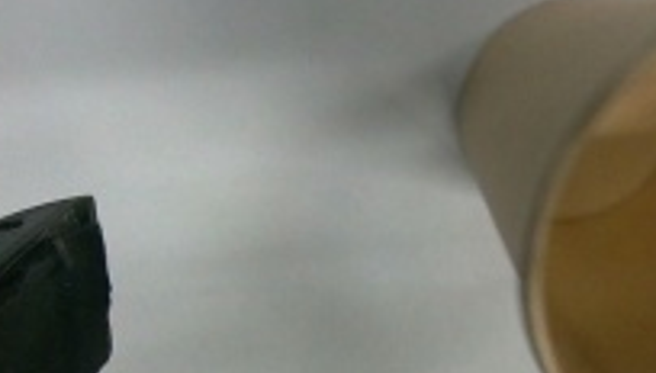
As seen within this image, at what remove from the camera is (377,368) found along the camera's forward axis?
189 millimetres

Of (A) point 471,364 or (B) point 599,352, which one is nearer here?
(B) point 599,352

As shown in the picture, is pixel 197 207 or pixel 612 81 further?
pixel 197 207

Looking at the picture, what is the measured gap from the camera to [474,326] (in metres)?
0.187

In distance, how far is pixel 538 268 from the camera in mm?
88

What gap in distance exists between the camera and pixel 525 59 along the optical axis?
12.7 cm

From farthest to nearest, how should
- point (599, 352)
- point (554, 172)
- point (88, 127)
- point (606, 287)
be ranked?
point (88, 127)
point (606, 287)
point (599, 352)
point (554, 172)

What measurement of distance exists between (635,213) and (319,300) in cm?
8.1

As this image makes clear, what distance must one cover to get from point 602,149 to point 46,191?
0.132m

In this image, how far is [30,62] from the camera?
0.156 metres

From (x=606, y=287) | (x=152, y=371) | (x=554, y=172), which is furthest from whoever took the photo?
(x=152, y=371)

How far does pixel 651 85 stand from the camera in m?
0.160

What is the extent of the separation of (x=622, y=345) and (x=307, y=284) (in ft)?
0.268

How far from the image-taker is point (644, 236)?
0.502 feet

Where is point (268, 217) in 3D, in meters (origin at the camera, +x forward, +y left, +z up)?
(0.172, 0.014, -0.008)

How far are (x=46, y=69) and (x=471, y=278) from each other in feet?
0.371

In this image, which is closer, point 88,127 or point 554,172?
point 554,172

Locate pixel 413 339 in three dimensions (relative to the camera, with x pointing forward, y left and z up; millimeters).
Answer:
(187, -23, -41)

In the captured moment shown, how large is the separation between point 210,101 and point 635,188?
0.339 feet

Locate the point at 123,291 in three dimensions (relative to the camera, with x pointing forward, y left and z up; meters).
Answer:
(0.176, 0.050, -0.026)

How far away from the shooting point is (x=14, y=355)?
74 mm

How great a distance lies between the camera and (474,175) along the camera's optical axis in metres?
0.164
